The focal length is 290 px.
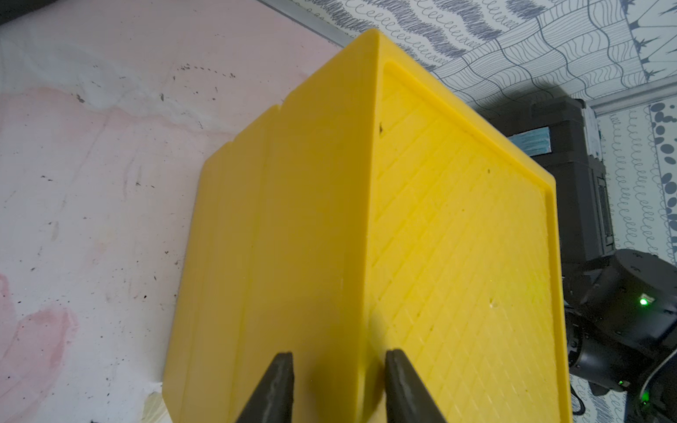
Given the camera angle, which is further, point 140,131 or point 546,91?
point 546,91

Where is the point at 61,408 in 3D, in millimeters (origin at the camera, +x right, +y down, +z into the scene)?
(-189, 126, 203)

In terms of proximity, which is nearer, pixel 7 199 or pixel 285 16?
pixel 7 199

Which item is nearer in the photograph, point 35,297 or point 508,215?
point 508,215

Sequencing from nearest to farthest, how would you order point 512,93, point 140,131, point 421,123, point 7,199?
point 421,123
point 7,199
point 140,131
point 512,93

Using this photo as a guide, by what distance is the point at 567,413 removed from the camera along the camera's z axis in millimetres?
170

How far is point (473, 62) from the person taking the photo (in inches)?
18.48

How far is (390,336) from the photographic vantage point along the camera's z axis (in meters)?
0.10

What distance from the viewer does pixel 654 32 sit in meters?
0.41

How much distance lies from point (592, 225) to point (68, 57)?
0.73m

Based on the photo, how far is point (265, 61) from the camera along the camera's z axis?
332 millimetres

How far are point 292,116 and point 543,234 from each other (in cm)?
16.9

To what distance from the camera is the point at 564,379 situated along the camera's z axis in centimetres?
17.4

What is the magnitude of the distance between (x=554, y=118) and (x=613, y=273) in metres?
0.38

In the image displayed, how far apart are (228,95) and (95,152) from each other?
126mm

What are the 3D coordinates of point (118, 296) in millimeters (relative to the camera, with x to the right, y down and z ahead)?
(-170, 61, 228)

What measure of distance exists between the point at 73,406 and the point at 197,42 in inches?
11.70

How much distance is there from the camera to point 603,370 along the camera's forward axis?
277 millimetres

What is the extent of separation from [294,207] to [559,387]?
185mm

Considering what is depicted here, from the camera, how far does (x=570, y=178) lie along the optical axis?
1.720ft

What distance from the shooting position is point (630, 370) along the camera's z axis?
270 millimetres

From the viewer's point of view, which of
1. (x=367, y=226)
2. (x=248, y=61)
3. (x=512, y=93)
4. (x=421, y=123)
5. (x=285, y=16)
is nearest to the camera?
(x=367, y=226)

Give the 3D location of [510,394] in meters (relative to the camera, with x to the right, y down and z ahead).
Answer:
(0.081, 0.081, 0.140)
